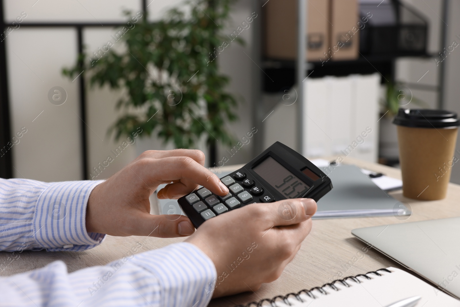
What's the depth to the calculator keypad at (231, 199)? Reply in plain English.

The depth of the calculator keypad at (231, 199) is 550 millimeters.

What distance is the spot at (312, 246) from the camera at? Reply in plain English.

From the lens, the spot at (312, 246) is about 582 millimeters away.

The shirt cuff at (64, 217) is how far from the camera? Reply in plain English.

In camera coordinates, the shirt cuff at (64, 217) has a depth of 579 millimeters.

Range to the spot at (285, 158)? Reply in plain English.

The spot at (285, 158) appears at a camera distance of 588 millimeters.

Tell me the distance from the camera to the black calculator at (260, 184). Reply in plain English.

The distance from the camera to the black calculator at (260, 184) is 570 millimeters.

